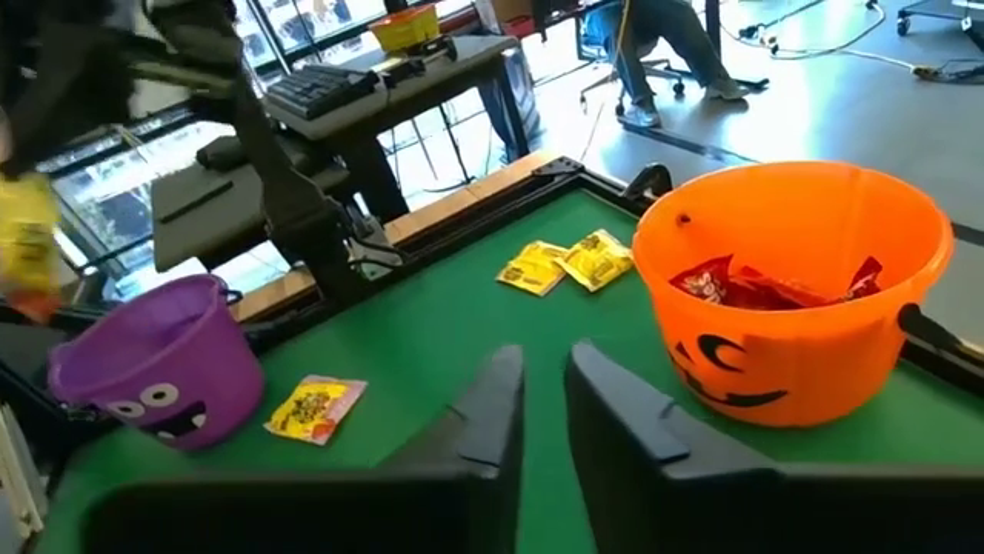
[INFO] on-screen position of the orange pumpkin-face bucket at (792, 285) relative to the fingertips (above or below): above
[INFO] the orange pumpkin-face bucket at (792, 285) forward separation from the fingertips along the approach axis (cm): 26.5
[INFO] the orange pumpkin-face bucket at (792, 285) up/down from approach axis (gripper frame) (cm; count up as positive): -8.6
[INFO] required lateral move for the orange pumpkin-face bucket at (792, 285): right
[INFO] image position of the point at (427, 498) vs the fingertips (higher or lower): lower
